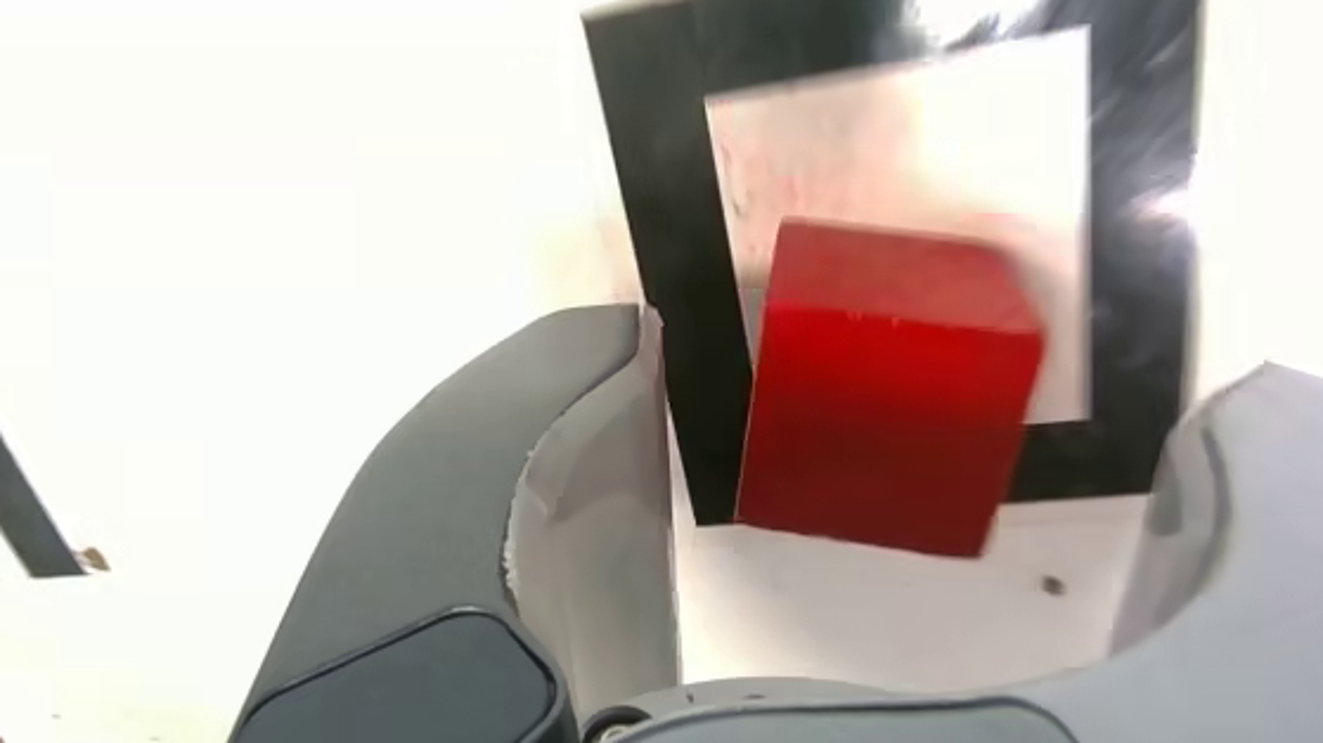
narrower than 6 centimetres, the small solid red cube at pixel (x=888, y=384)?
Yes.

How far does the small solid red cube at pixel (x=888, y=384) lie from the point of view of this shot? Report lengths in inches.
The small solid red cube at pixel (x=888, y=384) has a depth from the camera of 5.4 inches.

